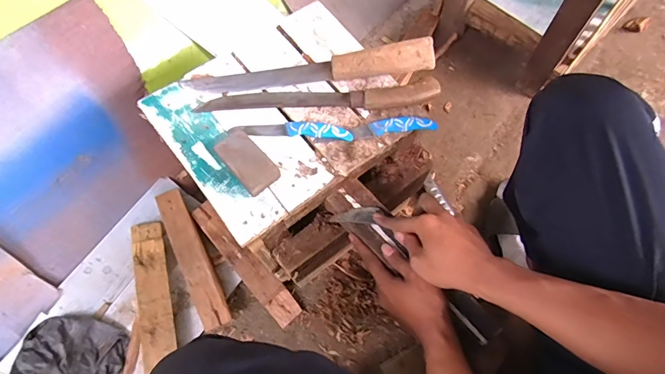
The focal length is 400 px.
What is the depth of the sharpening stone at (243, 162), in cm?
55.1
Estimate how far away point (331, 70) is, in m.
0.58
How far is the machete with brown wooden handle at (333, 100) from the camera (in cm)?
59.1
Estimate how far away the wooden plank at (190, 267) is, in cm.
80.4
